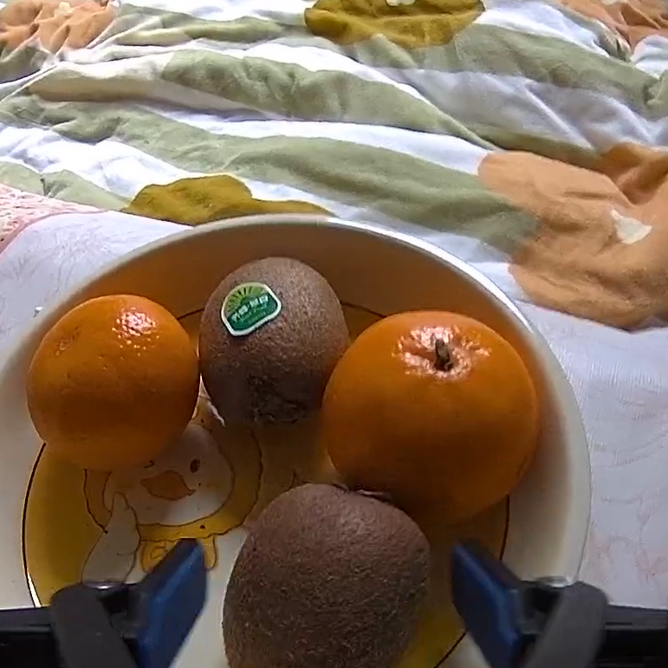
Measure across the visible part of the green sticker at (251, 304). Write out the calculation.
Actual size: about 1.8 cm
Edges: (223, 321), (273, 291)
Apparent size = sqrt((273 - 223)^2 + (321 - 291)^2) = 58 px
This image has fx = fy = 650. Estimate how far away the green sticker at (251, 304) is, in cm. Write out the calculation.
Distance from the camera = focal length * actual size / apparent size = 650 * 1.8 / 58 = 20.2 cm
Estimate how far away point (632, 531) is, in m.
0.190
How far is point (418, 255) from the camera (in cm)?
21.9
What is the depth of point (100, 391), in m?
0.185
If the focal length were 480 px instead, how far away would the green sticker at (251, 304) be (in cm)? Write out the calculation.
Distance from the camera = focal length * actual size / apparent size = 480 * 1.8 / 58 = 14.9 cm
